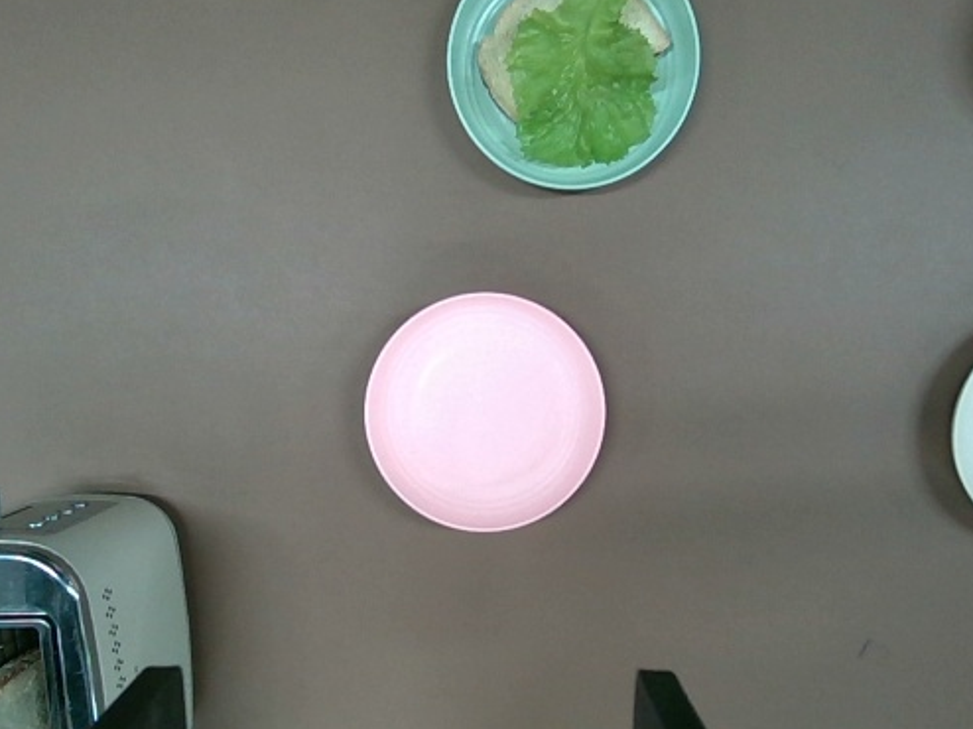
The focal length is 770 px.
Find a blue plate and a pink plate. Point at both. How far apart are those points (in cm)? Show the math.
Blue plate: pixel (461, 54), depth ≈ 60.7 cm
Pink plate: pixel (483, 404), depth ≈ 65.3 cm
Offset in the image plane ≈ 28.0 cm
Depth offset = 65.3 - 60.7 = 4.6 cm
Total distance = sqrt(offset in the image plane^2 + depth offset^2) = sqrt(28.0^2 + 4.6^2) = 28.4 cm
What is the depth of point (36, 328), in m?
0.66
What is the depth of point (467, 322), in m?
0.64
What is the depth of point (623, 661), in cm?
68.2
